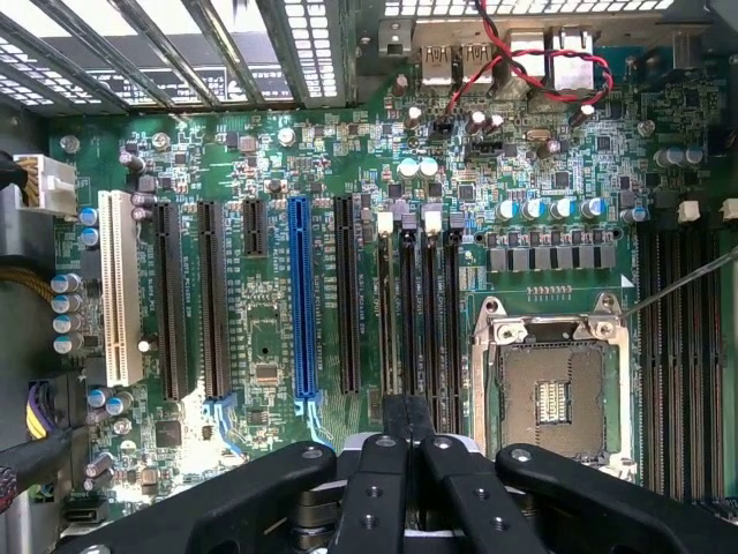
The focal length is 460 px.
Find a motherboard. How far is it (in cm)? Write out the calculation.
Position in the image: (285, 268)
Opposite edges: (57, 304), (643, 264)
Size in pixels = sqrt((643 - 57)**2 + (304 - 264)**2) = 587 px
Physical size ~ 27.6 cm
Depth = focal length * physical size / size in pixels = 460 * 27.6 / 587 = 21.6 cm
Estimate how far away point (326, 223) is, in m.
0.21
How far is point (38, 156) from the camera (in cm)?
18.8
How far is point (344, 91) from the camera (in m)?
0.20
